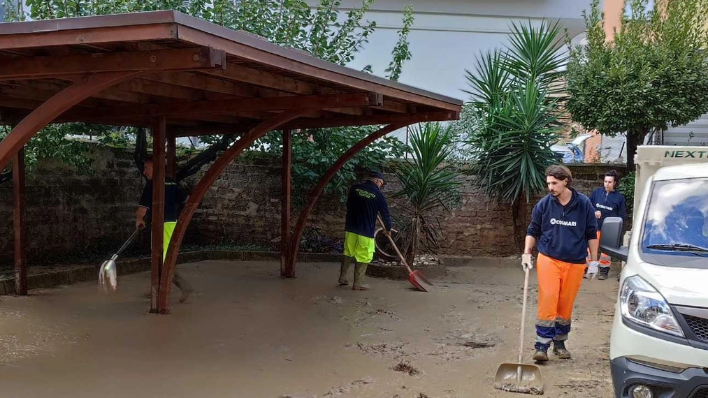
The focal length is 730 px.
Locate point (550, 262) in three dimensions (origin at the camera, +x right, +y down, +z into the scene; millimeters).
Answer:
(1803, 580, 6553)

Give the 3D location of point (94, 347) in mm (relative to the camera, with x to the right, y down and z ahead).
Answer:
(-2482, 1434, 7207)

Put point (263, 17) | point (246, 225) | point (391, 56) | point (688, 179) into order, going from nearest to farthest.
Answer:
point (688, 179), point (263, 17), point (246, 225), point (391, 56)

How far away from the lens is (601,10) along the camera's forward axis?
75.4 feet

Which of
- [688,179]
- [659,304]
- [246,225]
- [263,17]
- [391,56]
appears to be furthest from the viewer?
[391,56]

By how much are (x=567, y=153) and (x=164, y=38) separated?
54.0 feet

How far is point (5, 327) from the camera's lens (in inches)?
313

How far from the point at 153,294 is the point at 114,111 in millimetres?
2222

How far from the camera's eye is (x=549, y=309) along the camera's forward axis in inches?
261

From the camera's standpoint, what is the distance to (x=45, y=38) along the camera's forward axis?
207 inches

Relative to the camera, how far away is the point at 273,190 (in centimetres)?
1434

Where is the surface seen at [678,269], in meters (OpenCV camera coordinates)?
(1.96, 0.42, 4.25)

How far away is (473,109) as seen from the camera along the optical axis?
14.2 metres

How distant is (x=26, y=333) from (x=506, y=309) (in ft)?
19.1

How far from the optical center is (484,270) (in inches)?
523

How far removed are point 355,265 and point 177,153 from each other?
5457mm

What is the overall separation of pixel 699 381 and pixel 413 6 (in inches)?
606

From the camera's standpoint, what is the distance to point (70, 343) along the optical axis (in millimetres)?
7324

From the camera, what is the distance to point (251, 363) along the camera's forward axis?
22.4 ft

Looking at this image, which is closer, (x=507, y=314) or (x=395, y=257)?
(x=507, y=314)

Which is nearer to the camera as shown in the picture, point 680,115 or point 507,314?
point 507,314

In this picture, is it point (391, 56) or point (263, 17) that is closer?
point (263, 17)

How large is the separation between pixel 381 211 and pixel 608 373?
15.6ft
